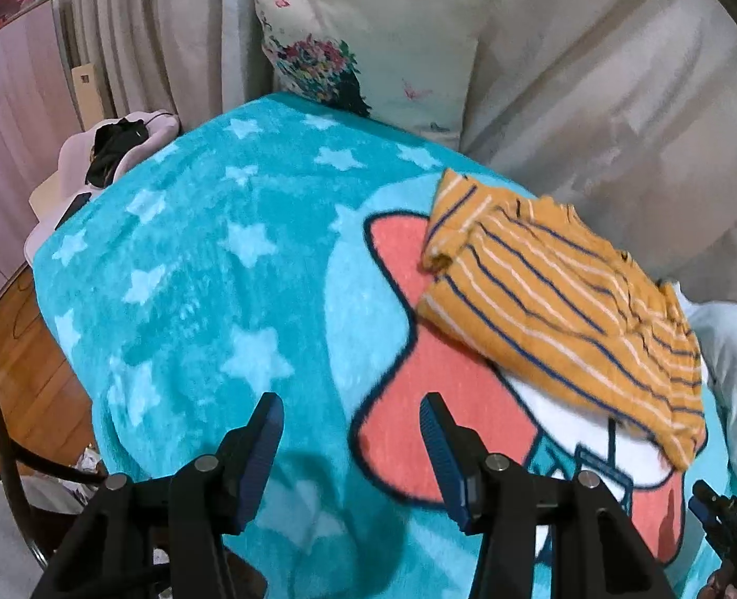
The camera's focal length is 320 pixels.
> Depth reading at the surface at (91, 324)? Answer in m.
0.206 m
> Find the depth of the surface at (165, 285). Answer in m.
0.240 m
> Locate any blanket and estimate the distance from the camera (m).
(207, 288), 0.245 m
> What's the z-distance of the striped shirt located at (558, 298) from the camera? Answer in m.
0.255 m
